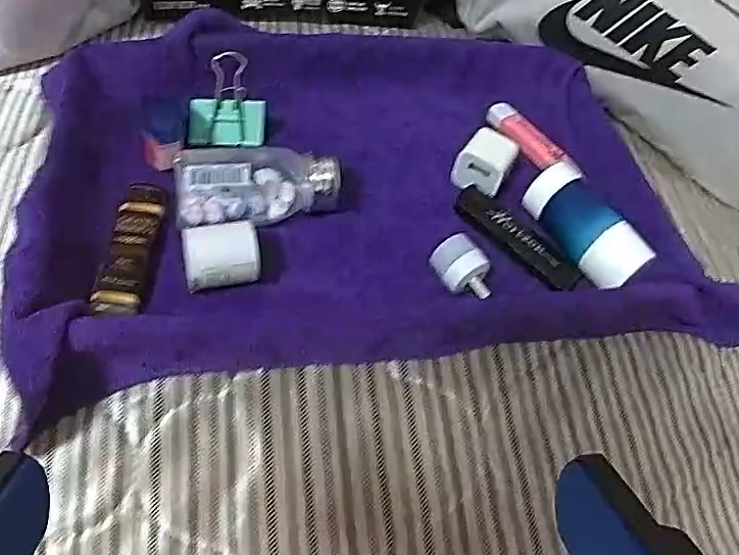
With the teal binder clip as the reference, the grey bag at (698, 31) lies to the right in the picture.
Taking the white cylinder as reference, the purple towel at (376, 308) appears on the right side in the photo.
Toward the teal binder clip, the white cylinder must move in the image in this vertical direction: up.
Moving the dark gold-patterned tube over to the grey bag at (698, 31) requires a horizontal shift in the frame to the right.
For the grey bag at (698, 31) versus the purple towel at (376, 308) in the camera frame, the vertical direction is up.
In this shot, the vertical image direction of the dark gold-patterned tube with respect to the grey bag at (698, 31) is down.
